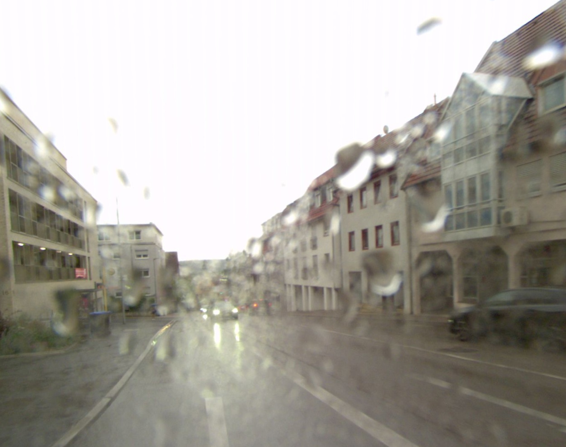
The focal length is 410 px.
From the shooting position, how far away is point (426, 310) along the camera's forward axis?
75.4 ft

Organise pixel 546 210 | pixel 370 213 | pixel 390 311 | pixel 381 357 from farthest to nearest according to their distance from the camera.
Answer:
pixel 370 213 → pixel 390 311 → pixel 546 210 → pixel 381 357

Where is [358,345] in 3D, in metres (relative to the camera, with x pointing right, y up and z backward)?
(2.19, -3.55, -11.59)

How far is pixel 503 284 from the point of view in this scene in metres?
21.1

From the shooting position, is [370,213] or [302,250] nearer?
[370,213]

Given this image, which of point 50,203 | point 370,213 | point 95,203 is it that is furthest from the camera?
point 95,203

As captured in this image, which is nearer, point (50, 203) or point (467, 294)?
point (467, 294)

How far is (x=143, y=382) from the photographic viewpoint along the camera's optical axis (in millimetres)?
8052

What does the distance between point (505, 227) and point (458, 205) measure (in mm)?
2756

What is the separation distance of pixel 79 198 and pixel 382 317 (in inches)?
1272

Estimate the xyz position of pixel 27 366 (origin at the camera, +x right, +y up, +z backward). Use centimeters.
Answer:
(-685, -381, -1052)

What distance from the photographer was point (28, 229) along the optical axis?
25.5m

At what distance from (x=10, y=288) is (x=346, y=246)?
70.0ft

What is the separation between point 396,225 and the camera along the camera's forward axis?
24.5 m

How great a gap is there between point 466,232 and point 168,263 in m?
68.3

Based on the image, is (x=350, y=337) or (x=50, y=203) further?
(x=50, y=203)

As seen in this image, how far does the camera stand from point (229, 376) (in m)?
8.20

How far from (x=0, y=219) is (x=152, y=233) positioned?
3969 cm

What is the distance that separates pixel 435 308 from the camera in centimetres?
2317

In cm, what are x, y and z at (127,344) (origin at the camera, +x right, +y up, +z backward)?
(-558, -435, -1426)

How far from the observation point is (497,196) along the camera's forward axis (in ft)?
54.5

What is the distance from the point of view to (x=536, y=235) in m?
15.5

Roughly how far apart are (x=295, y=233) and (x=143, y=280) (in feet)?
91.0
